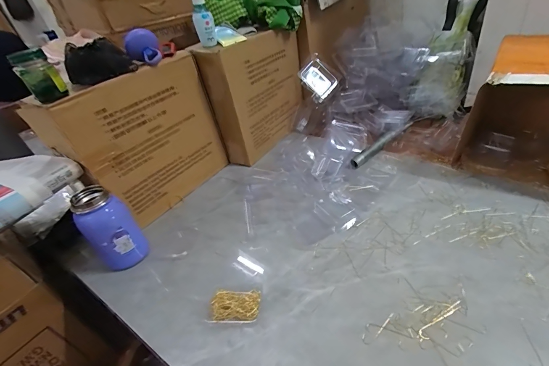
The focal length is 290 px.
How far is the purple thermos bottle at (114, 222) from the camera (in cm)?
49.7
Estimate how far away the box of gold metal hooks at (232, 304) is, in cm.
41.4
